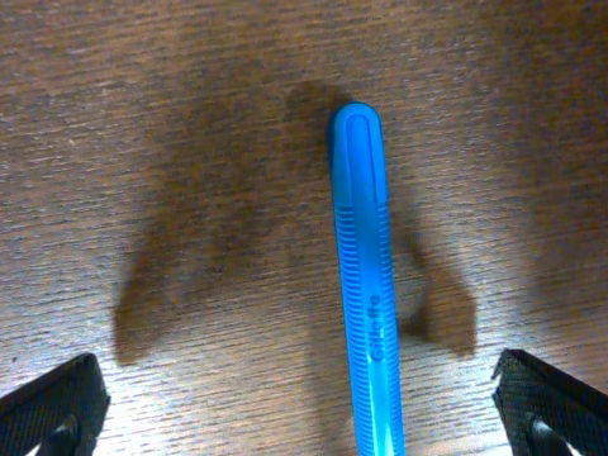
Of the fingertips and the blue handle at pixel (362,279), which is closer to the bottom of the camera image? the fingertips
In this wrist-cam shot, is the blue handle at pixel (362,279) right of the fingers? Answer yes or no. yes
